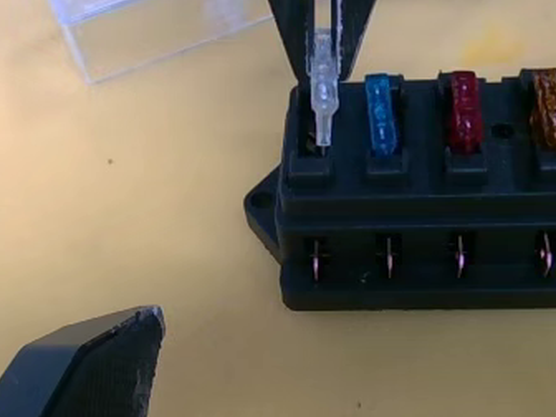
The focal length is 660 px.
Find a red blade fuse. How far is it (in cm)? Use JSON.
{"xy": [548, 119], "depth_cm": 13.4}
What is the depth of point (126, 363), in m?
0.087
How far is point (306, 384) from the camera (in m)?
0.134
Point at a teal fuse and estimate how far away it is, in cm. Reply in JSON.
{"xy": [379, 88], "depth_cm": 13.7}
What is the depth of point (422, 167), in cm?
13.5
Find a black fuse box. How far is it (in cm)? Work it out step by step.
Location: (518, 224)
Edge pixels: (497, 82), (500, 307)
Apparent size = √((500 − 497)² + (307 − 82)²) = 225 px
Physical size ≈ 5.0 cm
Distance from the camera = focal length × physical size ÷ apparent size = 660 × 5.0 ÷ 225 = 14.7 cm
